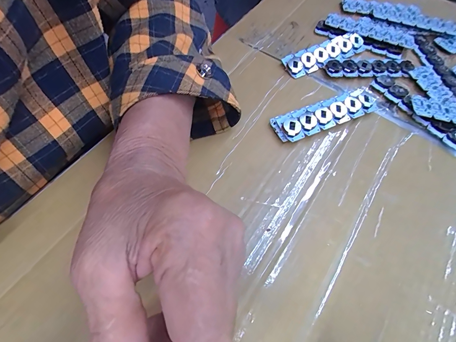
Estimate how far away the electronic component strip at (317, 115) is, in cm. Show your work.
Edges: (275, 133), (375, 98)
Real size ≈ 10.8 cm
Size in the image = √((375 − 275)² + (133 − 98)²) = 106 px
Focal length ≈ 270 px
Distance = focal length × real size / size in the image = 270 × 10.8 / 106 = 27.5 cm
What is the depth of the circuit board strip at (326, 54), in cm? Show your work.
Edges: (286, 69), (363, 40)
Real size ≈ 9.6 cm
Size in the image = √((363 − 286)² + (69 − 40)²) = 82 px
Distance = focal length × real size / size in the image = 270 × 9.6 / 82 = 31.6 cm
